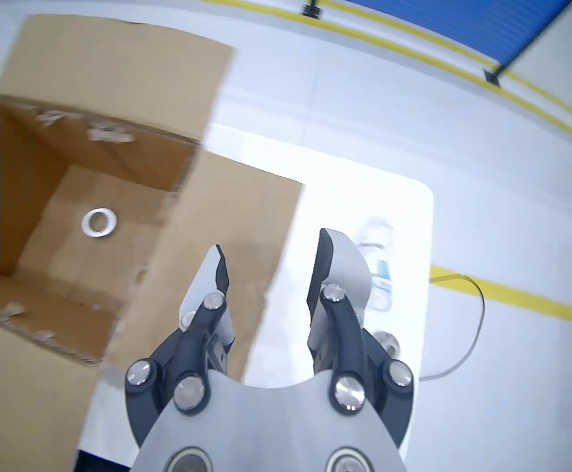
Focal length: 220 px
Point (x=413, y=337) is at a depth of 36.8 centimetres.
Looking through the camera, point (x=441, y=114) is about 134.2 centimetres away.
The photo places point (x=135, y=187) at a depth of 37.8 centimetres.
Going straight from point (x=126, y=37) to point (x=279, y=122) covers 105.0 centimetres.
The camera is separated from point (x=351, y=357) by 6.8 centimetres.
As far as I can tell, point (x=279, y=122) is 117.3 centimetres from the camera.
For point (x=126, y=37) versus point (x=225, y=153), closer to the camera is point (x=126, y=37).
